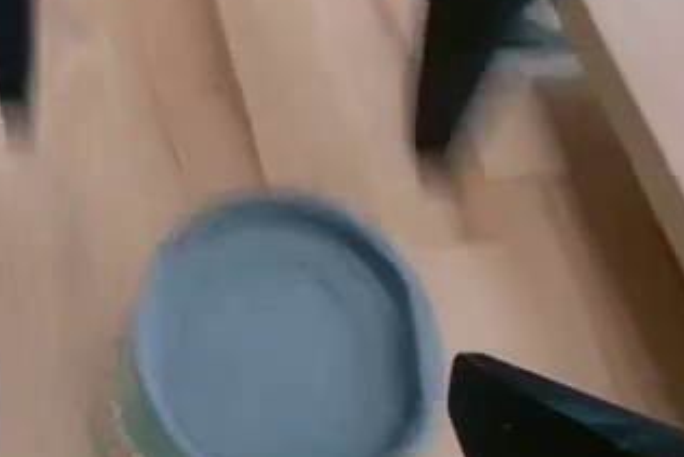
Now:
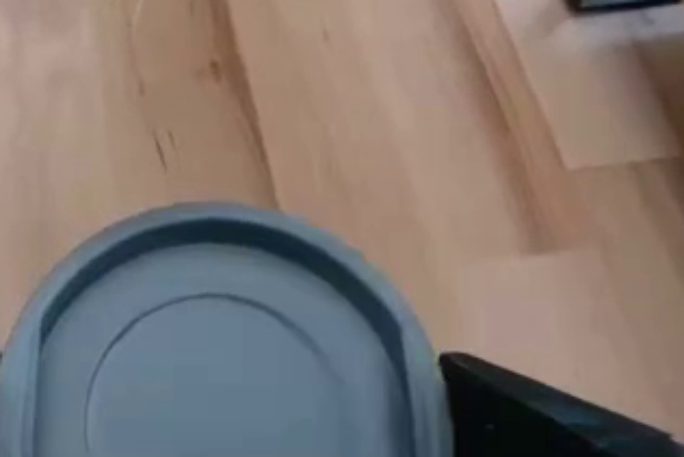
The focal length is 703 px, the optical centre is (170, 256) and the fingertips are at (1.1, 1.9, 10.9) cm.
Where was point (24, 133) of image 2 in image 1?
[57, 135]
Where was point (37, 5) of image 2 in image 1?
[62, 23]
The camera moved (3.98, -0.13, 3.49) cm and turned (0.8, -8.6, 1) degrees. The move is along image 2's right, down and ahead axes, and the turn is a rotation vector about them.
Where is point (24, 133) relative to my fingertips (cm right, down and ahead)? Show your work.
Match in image 1: (57, 135)
Lens distortion: small
Without the rotation = (57, 135) rotated by (-0.8, 8.6, -1) degrees = (162, 148)
Parallax in x = 162 - 24 = 138 px
Pixels from centre = 162 - 170 = -8 px
Depth = (focal length × move right - pixels from centre × move ahead) / parallax = (703 × 3.98 - (-8) × 3.49) / 138 = (2797.94 - (-27.92)) / 138 = 2825.86 / 138 = 20.5 cm
Right of the camera = (x - centre x) × depth / focal length = (24 - 170) × 20.5 / 703 = -4.3 cm
Down from the camera = (y - centre y) × depth / focal length = (133 - 256) × 20.5 / 703 = -3.6 cm
From the fingertips = (right, down, depth) - fingertips = (-4.3, -3.6, 20.5) - (1.1, 1.9, 10.9) = (-5.4, -5.5, 9.6) cm
Between the fingers? no
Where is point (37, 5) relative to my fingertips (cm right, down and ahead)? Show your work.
Match in image 1: (62, 23)
Lens distortion: small
Without the rotation = (62, 23) rotated by (-0.8, 8.6, -1) degrees = (165, 38)
Parallax in x = 165 - 37 = 128 px
Pixels from centre = 165 - 170 = -5 px
Depth = (focal length × move right - pixels from centre × move ahead) / parallax = (703 × 3.98 - (-5) × 3.49) / 128 = (2797.94 - (-17.45)) / 128 = 2815.39 / 128 = 22.0 cm
Right of the camera = (x - centre x) × depth / focal length = (37 - 170) × 22.0 / 703 = -4.2 cm
Down from the camera = (y - centre y) × depth / focal length = (5 - 256) × 22.0 / 703 = -7.9 cm
From the fingertips = (right, down, depth) - fingertips = (-4.2, -7.9, 22.0) - (1.1, 1.9, 10.9) = (-5.3, -9.8, 11.1) cm
Between the fingers? no
